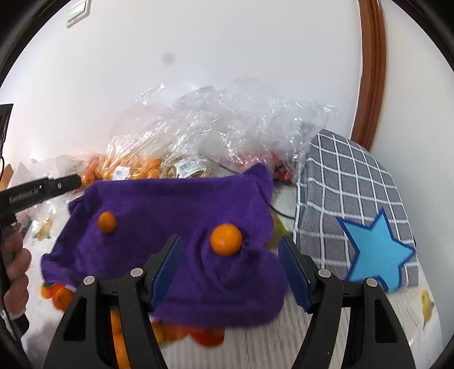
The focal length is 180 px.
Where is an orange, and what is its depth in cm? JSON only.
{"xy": [226, 238], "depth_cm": 20.6}
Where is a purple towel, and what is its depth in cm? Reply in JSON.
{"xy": [241, 288], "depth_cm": 17.5}
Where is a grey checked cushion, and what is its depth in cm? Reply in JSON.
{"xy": [341, 181], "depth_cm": 26.5}
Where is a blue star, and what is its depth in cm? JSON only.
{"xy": [377, 238], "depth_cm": 19.1}
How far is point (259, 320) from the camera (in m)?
0.139
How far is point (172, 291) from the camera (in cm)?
17.6
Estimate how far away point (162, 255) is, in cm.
8.5
